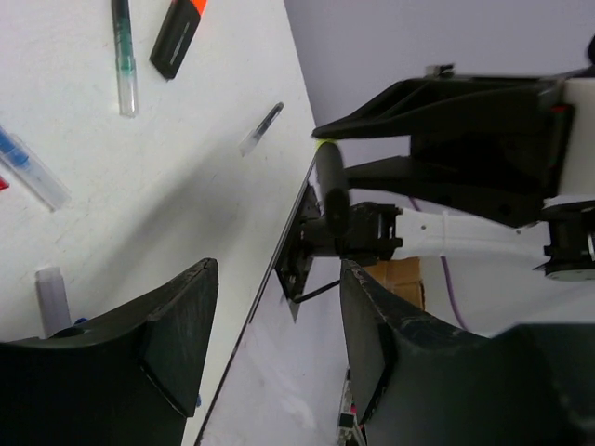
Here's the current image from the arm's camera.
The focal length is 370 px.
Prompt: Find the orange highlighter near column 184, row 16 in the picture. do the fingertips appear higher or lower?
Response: lower

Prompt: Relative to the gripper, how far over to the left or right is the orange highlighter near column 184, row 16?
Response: left by 8.7 cm

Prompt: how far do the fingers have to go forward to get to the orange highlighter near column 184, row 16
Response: 25.0 cm

